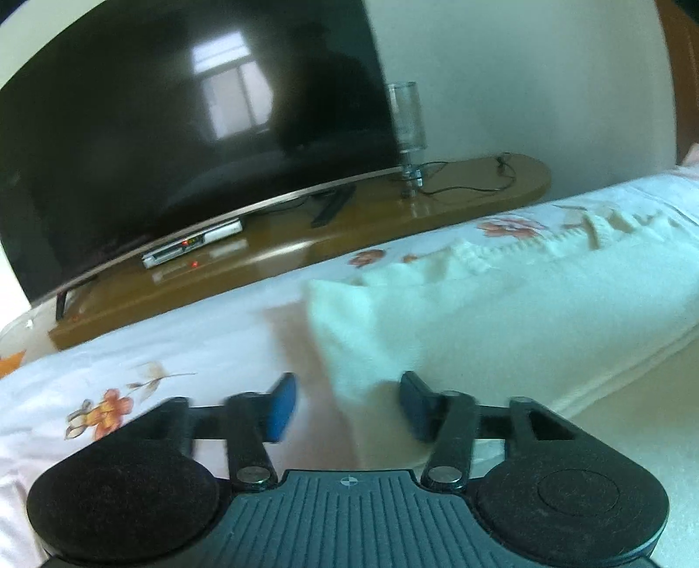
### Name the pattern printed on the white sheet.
Flowers

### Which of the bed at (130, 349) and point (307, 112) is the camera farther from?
Point (307, 112).

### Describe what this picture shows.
A black gripper is in front of a pale folded cloth on a floral sheet, with a large dark television on a brown wooden stand behind it.

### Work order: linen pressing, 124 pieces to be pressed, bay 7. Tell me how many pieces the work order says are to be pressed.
The work order says 124 pieces are to be pressed.

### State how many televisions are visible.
One television

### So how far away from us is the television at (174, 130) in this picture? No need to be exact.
About 0.56 meters.

